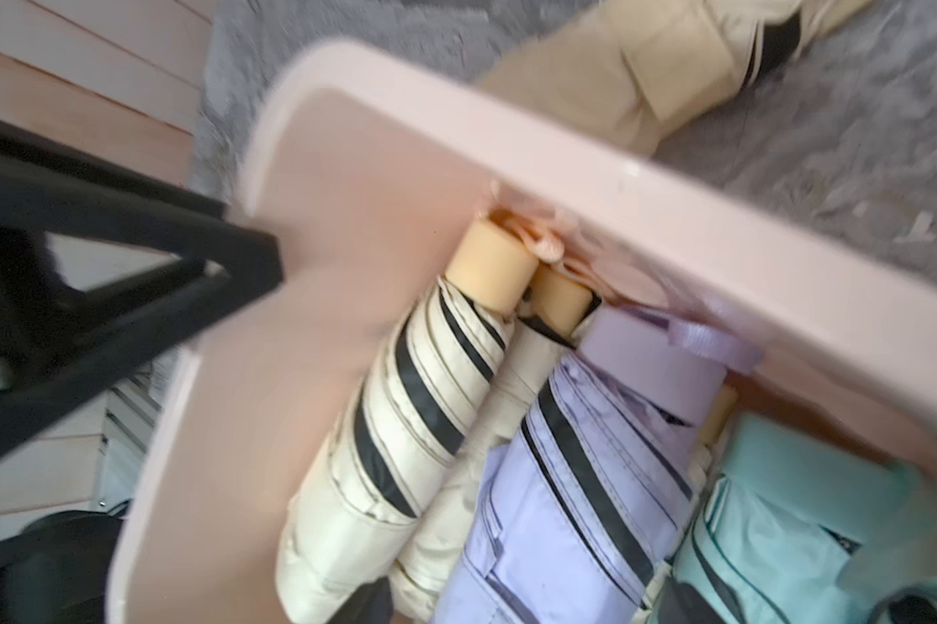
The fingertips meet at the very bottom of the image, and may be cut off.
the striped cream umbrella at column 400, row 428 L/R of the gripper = left
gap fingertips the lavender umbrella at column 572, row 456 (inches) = 2
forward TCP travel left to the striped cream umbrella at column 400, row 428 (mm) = 61
